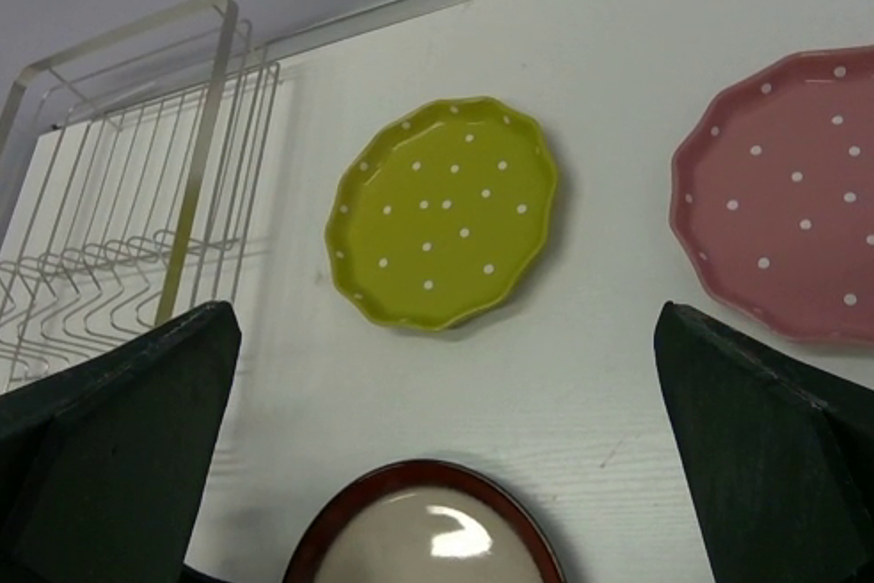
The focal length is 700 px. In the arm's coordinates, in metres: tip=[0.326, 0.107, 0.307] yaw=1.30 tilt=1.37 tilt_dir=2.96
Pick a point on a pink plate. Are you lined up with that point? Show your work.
Pink plate: at (844, 182)
Spot straight below the gripper: (690, 488)
Error right in the image ≈ 0.118 m
Error up in the image ≈ 0.165 m
Image right, in the arm's axes = (cos(yaw), sin(yaw)) = (cos(1.30), sin(1.30)) = (0.267, 0.964)
Image up, in the arm's axes = (-sin(yaw), cos(yaw)) = (-0.964, 0.267)
Move = error right × image right + error up × image up = 0.118 × (0.267, 0.964) + 0.165 × (-0.964, 0.267) = (-0.128, 0.158) m
Target = tip + move = (0.326, 0.107) + (-0.128, 0.158) = (0.198, 0.265) m
Length of the move = √((-0.128)² + 0.158²) = 0.203 m
Lined up (within 0.02 m)? 0.203 ≥ 0.02, so no
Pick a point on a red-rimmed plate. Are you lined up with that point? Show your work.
Red-rimmed plate: at (425, 559)
Spot straight below the gripper: (690, 488)
Error right in the image ≈ -0.168 m
Error up in the image ≈ -0.032 m
Image right, in the arm's axes = (cos(yaw), sin(yaw)) = (cos(1.30), sin(1.30)) = (0.267, 0.964)
Image up, in the arm's axes = (-sin(yaw), cos(yaw)) = (-0.964, 0.267)
Move = error right × image right + error up × image up = -0.168 × (0.267, 0.964) + (-0.032) × (-0.964, 0.267) = (-0.014, -0.170) m
Target = tip + move = (0.326, 0.107) + (-0.014, -0.170) = (0.312, -0.063) m
Length of the move = √((-0.014)² + (-0.170)²) = 0.171 m
Lined up (within 0.02 m)? 0.171 ≥ 0.02, so no
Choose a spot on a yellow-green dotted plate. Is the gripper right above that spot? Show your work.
Yellow-green dotted plate: at (437, 226)
Spot straight below the gripper: (690, 488)
Error right in the image ≈ -0.154 m
Error up in the image ≈ 0.198 m
Image right, in the arm's axes = (cos(yaw), sin(yaw)) = (cos(1.30), sin(1.30)) = (0.267, 0.964)
Image up, in the arm's axes = (-sin(yaw), cos(yaw)) = (-0.964, 0.267)
Move = error right × image right + error up × image up = -0.154 × (0.267, 0.964) + 0.198 × (-0.964, 0.267) = (-0.232, -0.096) m
Target = tip + move = (0.326, 0.107) + (-0.232, -0.096) = (0.094, 0.011) m
Length of the move = √((-0.232)² + (-0.096)²) = 0.251 m
Lined up (within 0.02 m)? 0.251 ≥ 0.02, so no
